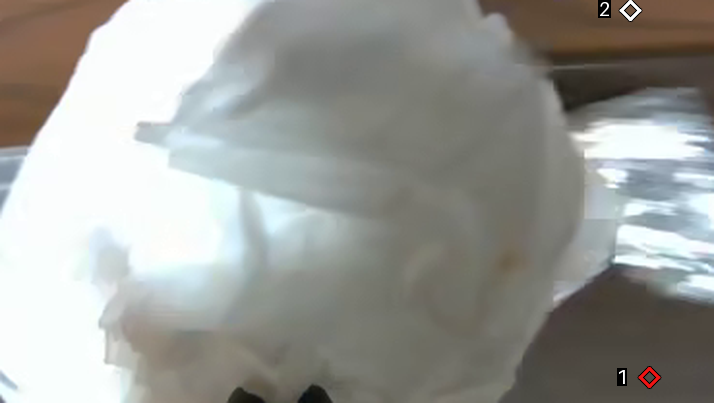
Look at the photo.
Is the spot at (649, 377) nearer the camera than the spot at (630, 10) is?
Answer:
Yes.
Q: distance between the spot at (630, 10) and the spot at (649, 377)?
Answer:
18.3 centimeters.
